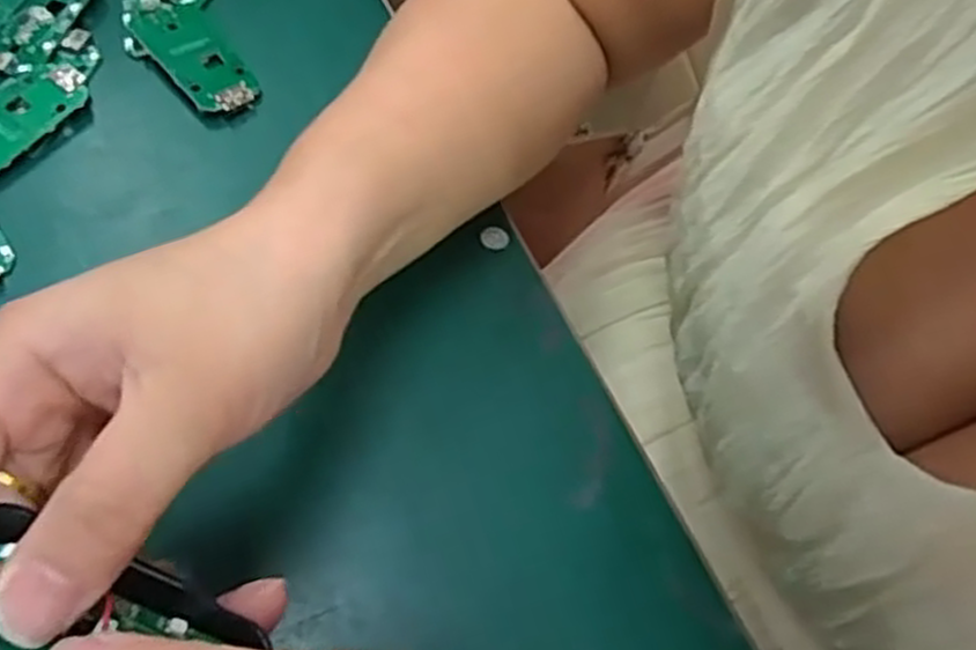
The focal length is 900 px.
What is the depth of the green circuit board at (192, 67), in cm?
37.5
